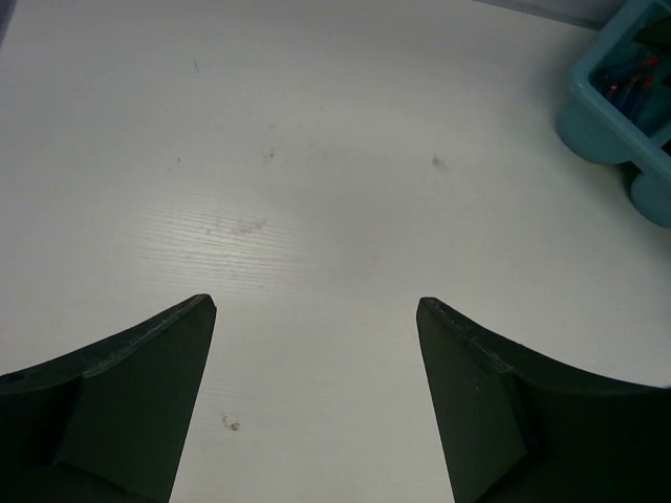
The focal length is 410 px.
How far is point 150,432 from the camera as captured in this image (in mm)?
99

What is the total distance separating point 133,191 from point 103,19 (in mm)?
208

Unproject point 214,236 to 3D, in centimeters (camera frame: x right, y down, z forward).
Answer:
(-11.5, -2.2, 40.5)

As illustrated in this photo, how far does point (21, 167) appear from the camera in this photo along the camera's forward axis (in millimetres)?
388

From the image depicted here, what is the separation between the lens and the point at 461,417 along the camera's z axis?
0.336 ft

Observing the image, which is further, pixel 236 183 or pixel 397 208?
pixel 397 208

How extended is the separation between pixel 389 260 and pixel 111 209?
11.07 inches

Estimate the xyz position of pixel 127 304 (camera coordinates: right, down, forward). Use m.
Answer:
(-0.187, 0.042, 0.374)

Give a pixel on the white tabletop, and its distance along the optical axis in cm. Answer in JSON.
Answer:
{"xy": [314, 136], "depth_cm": 45.4}

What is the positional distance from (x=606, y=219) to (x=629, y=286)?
0.09 meters

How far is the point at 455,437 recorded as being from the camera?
10.9cm

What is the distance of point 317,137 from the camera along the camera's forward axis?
17.89 inches

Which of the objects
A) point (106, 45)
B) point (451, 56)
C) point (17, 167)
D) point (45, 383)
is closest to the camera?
point (45, 383)

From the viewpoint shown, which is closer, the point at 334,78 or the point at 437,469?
the point at 437,469

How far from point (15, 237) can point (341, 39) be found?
1.347 feet

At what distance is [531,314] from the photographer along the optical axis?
44.8 centimetres

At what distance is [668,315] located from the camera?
480 mm

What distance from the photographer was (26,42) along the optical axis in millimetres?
421
